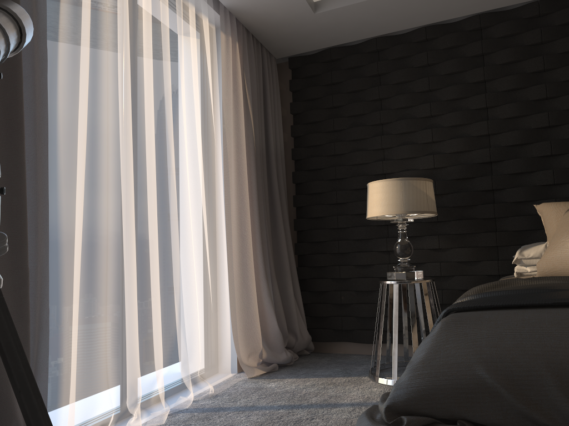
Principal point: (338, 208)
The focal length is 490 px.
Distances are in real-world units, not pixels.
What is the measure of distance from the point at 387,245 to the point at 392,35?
5.54ft

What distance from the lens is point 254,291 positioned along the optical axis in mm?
3302

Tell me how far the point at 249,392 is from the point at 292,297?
0.97 meters

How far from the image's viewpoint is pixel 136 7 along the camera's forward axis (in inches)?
94.9

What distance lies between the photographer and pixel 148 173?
7.83 feet

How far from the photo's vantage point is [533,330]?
1.36 metres

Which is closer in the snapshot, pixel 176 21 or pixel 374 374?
pixel 176 21

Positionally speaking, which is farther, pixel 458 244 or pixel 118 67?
pixel 458 244

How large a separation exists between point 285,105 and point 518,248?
2263mm

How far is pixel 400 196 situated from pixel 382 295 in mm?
705

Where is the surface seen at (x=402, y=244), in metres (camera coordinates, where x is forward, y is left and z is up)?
(3.13, -0.41, -0.24)

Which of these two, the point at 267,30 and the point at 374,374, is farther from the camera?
the point at 267,30

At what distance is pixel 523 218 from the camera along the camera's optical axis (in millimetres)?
3337

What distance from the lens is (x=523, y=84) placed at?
3408mm

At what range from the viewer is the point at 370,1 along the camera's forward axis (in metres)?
3.35

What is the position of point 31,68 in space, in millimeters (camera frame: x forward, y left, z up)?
(1714, 1075, 491)

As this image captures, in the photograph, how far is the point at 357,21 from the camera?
3.63 m

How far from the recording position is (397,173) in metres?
3.74

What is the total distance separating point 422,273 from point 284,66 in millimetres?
2276

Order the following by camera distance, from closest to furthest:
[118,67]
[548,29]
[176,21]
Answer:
[118,67] < [176,21] < [548,29]

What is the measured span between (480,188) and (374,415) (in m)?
2.34

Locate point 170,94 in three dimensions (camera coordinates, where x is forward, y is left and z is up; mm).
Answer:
(2612, 897, 608)

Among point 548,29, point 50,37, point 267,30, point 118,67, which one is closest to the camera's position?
point 50,37
